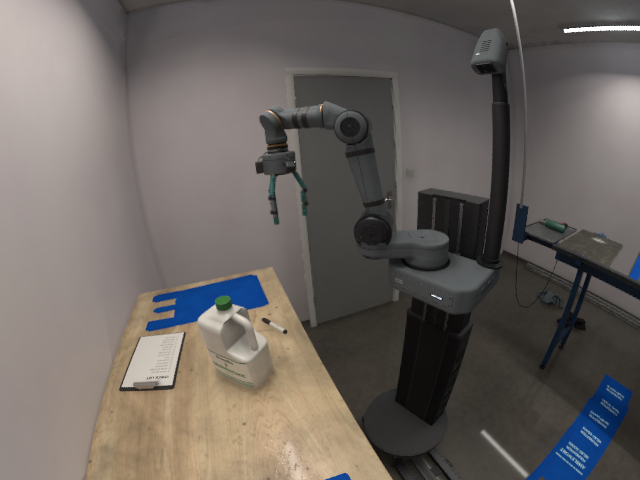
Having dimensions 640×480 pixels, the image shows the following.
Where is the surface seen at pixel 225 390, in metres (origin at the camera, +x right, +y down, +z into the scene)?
(-0.294, 0.469, 0.752)

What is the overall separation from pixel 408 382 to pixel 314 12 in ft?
8.130

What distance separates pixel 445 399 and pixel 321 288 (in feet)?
4.536

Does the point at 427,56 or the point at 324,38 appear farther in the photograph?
the point at 427,56

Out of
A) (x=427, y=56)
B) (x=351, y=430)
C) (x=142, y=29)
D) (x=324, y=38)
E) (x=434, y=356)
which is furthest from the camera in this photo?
(x=427, y=56)

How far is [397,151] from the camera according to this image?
2.106m

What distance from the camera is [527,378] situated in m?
1.436

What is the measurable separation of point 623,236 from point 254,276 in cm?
338.4

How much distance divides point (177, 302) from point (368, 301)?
1.725 metres

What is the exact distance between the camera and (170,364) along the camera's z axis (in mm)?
843

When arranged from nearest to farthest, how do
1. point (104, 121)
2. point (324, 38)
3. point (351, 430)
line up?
1. point (351, 430)
2. point (104, 121)
3. point (324, 38)

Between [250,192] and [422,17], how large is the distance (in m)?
2.234

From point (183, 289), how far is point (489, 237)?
141.8 cm

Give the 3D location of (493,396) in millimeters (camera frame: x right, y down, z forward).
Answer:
(1140, 1028, 1393)

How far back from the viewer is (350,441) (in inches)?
22.66

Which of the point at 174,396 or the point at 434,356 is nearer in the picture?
the point at 174,396

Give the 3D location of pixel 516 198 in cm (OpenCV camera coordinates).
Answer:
(249.7, -52.7, 292.9)

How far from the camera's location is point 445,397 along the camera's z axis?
41.06 inches

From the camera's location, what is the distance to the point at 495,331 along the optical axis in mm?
1970

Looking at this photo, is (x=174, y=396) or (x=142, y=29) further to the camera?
(x=142, y=29)

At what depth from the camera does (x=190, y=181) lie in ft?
5.764

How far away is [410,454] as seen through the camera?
3.191 feet

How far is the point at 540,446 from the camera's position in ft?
3.075
